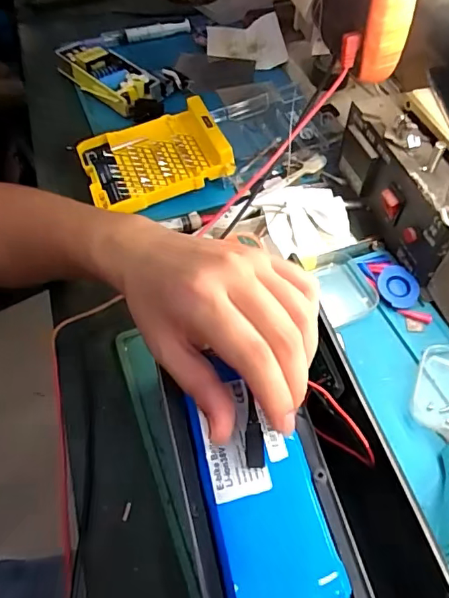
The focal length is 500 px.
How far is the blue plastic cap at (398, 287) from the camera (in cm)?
41.6
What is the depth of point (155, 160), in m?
0.469
